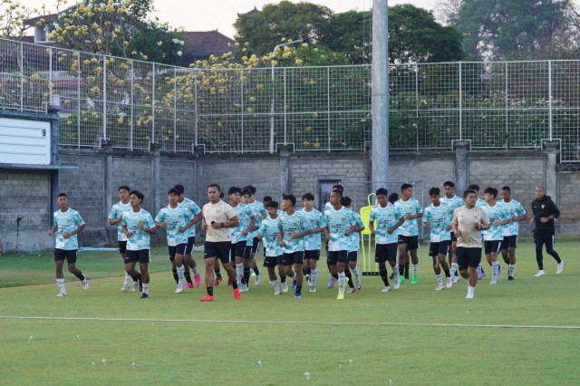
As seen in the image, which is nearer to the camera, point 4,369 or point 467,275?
point 4,369

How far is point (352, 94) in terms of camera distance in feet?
155

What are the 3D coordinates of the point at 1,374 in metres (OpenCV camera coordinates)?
(-2.90, 1.82, 11.64)

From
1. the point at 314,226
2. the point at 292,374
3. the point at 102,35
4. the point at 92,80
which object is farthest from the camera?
the point at 102,35

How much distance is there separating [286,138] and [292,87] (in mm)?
2110

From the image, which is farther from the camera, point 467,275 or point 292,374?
point 467,275

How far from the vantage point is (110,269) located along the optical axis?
96.2 ft

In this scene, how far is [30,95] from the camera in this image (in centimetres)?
3728

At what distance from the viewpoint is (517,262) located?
31859 millimetres

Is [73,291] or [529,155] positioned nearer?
[73,291]

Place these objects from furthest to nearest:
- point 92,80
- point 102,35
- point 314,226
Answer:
point 102,35
point 92,80
point 314,226

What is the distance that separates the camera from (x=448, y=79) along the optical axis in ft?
153

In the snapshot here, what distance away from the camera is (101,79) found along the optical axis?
140 ft

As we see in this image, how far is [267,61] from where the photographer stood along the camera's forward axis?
179 feet

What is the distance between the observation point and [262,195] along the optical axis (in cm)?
4728

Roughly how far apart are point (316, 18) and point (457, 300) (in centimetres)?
5871

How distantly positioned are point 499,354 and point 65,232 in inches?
443

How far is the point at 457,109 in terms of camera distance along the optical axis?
152 feet

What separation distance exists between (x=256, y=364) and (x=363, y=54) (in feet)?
194

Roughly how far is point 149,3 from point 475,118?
1017 inches

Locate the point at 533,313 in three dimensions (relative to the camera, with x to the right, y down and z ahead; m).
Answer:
(3.67, 1.81, 17.50)

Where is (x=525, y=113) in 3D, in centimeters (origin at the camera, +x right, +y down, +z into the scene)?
(937, -316, 4619)

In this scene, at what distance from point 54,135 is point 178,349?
24.6 meters
